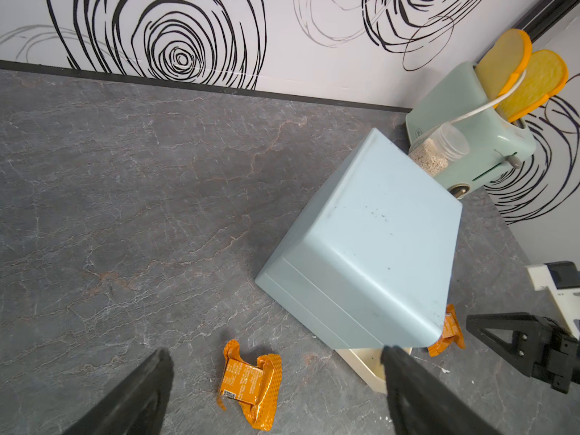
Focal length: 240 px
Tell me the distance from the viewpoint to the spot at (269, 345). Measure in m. I'd say 0.298 m.
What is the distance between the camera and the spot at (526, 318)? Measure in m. I'd estimate 0.360 m.
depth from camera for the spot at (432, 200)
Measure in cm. Its depth is about 26.5 cm.
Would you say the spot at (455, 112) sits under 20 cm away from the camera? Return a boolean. False
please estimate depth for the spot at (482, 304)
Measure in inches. Roughly 19.0 in.
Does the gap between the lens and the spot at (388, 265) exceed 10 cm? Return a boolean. True
